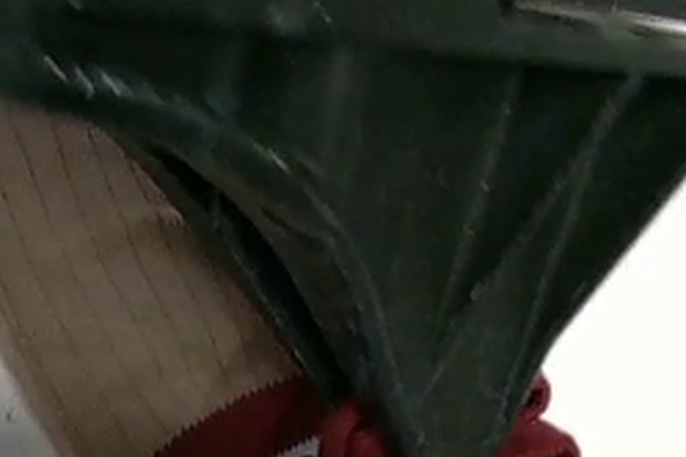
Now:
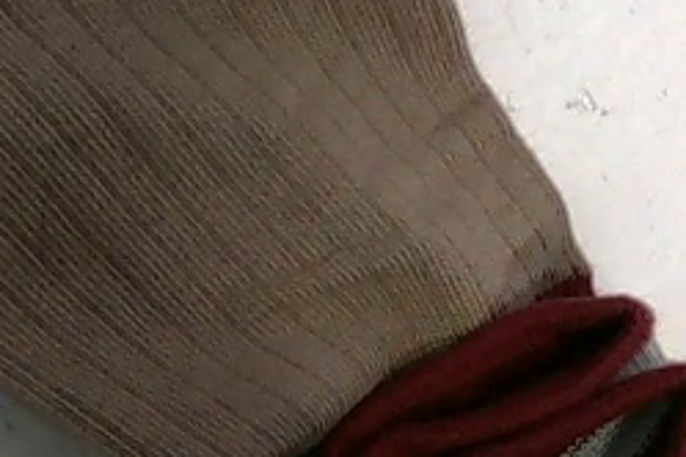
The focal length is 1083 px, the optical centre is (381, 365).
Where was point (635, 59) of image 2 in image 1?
out of view
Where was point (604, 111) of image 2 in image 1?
out of view
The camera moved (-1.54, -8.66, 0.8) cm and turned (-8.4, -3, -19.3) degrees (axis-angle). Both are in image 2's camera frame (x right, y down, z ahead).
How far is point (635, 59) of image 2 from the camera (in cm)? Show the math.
Match in image 1: out of view, so can't triangulate
Depth ≈ 18.4 cm
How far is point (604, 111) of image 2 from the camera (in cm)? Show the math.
Match in image 1: out of view, so can't triangulate
Depth ≈ 18.1 cm
